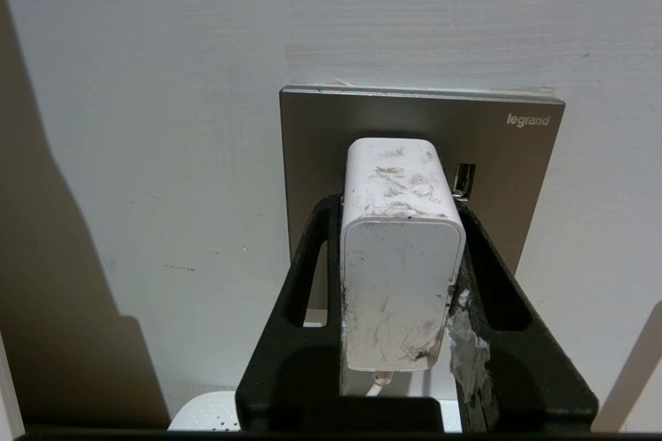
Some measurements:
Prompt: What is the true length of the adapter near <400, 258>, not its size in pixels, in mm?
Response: 71

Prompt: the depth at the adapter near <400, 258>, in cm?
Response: 9.7

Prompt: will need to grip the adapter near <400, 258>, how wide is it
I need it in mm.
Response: 30

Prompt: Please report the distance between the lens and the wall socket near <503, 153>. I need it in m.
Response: 0.132

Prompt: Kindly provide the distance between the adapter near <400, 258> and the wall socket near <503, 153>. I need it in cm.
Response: 6.1

